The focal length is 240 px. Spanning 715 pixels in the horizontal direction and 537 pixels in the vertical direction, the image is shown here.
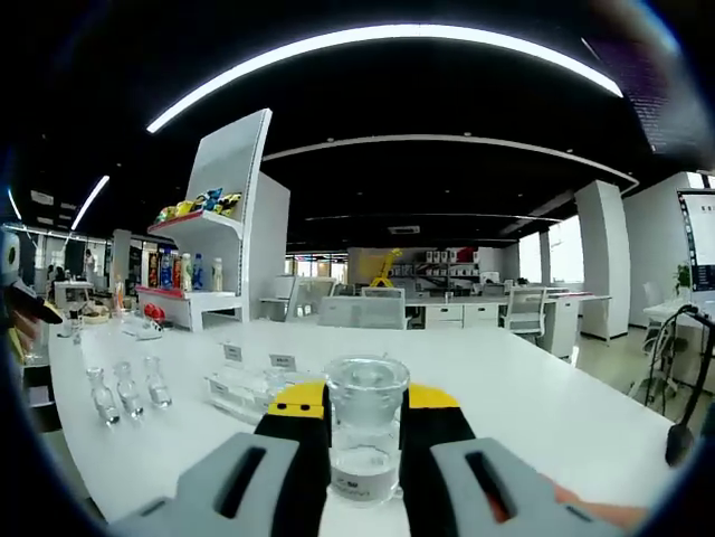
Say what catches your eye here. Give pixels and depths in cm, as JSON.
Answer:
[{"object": "rack", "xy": [241, 388], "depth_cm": 33.0}, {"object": "reagent bottle", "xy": [365, 439], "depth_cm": 9.2}]

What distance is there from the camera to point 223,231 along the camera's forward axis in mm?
1098

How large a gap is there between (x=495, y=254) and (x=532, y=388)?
18.205 feet

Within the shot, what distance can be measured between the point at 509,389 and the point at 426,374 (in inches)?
8.73

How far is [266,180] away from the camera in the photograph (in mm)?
3217

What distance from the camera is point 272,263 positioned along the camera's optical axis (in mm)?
3390

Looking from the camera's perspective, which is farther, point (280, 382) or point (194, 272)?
point (194, 272)

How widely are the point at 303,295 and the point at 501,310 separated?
2.080m

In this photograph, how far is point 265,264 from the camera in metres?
3.225

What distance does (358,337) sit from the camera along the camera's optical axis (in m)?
0.965

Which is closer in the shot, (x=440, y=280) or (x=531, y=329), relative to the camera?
(x=531, y=329)

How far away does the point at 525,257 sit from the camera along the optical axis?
15.653 feet

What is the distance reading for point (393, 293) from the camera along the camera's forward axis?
233.3 centimetres

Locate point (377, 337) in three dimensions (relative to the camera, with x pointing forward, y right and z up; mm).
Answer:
(971, 41, -286)

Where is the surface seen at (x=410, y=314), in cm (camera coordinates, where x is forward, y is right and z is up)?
(264.0, 49.5, -51.8)

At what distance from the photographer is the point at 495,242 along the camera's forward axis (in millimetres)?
5101

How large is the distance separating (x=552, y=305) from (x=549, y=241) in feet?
11.017

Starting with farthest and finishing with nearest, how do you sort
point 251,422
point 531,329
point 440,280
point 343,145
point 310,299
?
point 440,280
point 343,145
point 531,329
point 310,299
point 251,422
